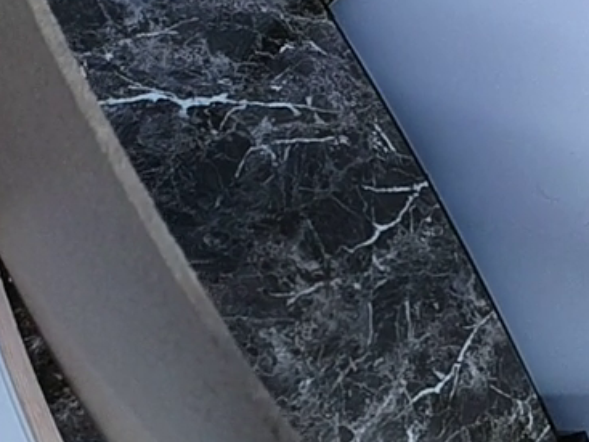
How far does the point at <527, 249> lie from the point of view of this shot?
25.7 inches

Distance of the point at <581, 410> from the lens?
25.3 inches

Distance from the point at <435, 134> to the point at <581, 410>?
16.7 inches

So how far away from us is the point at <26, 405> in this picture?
11.5 inches

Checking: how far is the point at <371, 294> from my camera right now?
20.2 inches

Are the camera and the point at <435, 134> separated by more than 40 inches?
No

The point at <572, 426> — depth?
25.7 inches

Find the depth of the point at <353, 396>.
17.7 inches

